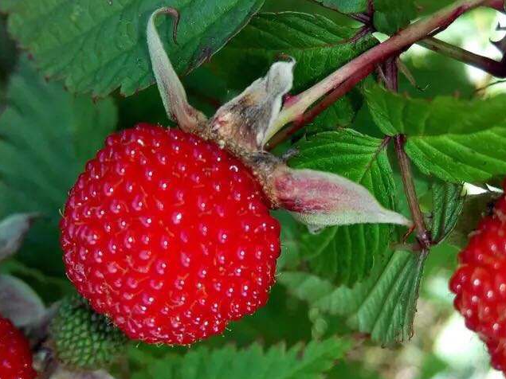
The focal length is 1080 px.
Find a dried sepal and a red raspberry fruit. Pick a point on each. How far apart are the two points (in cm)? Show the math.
Dried sepal: at (327, 200), depth: about 9.9 cm
Red raspberry fruit: at (168, 236), depth: about 9.5 cm
Difference in the image plane: about 1.5 cm
Depth difference = 9.9 - 9.5 = 0.4 cm
Straight-line distance = sqrt(difference in the image plane^2 + depth difference^2) = sqrt(1.5^2 + 0.4^2) = 1.6 cm
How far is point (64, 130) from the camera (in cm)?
13.9
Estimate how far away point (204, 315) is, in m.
0.10
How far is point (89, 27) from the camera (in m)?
0.10
